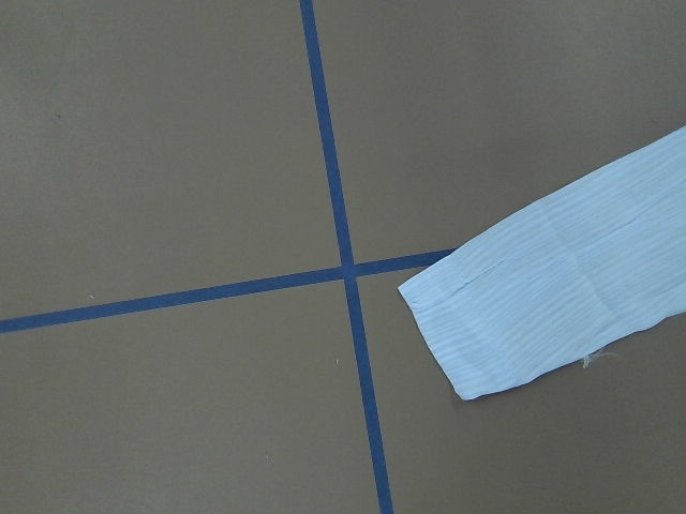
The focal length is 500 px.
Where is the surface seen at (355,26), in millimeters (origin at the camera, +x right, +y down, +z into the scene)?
(9, -187, 399)

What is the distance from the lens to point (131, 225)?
1.289 ft

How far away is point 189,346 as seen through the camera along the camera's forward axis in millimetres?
388

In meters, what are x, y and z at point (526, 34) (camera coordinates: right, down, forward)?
(0.146, -0.180, 0.397)

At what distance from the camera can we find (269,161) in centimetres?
39.4

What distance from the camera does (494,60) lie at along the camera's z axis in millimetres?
396

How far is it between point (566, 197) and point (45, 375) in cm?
43.0

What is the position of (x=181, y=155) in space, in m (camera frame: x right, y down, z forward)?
(-0.128, -0.083, 0.395)

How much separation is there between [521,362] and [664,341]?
0.370 ft

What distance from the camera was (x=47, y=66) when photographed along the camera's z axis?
39.9cm

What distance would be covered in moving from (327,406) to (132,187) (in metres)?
0.230

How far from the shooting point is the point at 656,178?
15.36 inches

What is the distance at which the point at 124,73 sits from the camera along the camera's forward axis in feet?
1.308

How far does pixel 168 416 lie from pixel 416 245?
234mm

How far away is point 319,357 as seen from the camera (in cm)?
38.7

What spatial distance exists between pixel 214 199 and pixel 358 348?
16.2 cm

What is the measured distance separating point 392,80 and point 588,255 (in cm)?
20.6

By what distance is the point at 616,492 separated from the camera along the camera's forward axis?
381 mm
